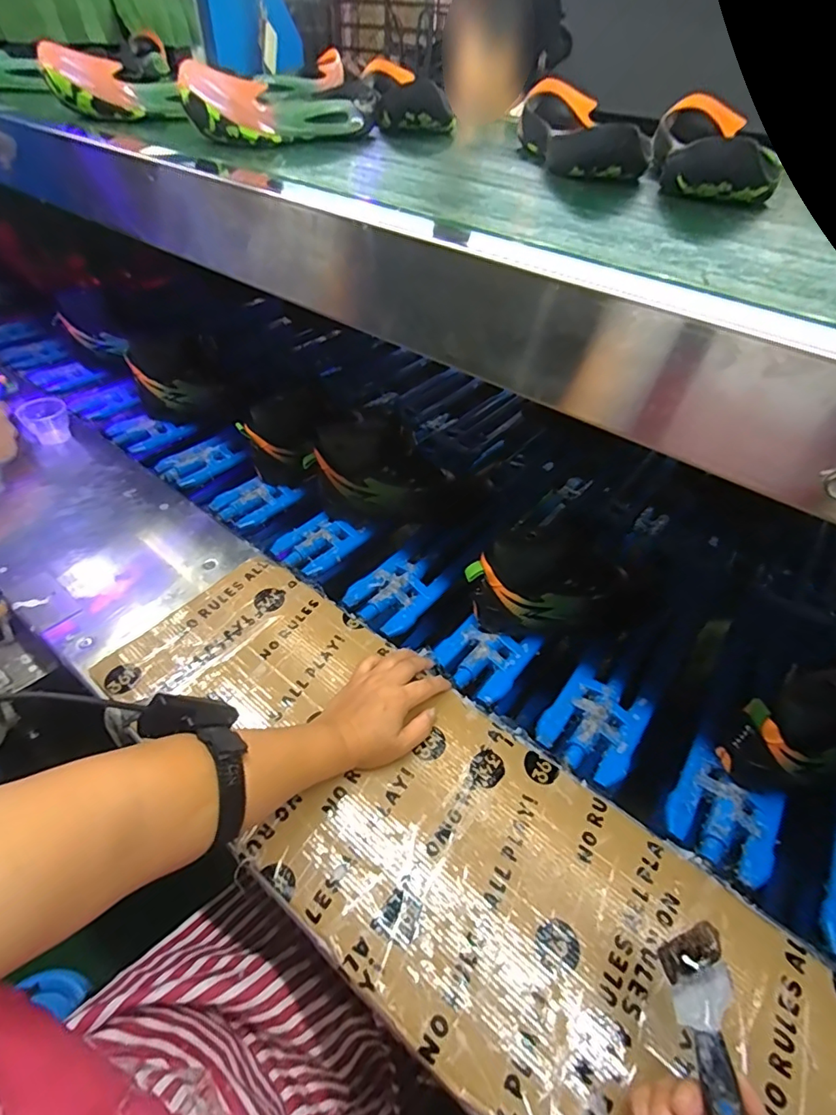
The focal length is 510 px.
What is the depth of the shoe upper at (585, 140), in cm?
58.0
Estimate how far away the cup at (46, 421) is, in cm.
79.5
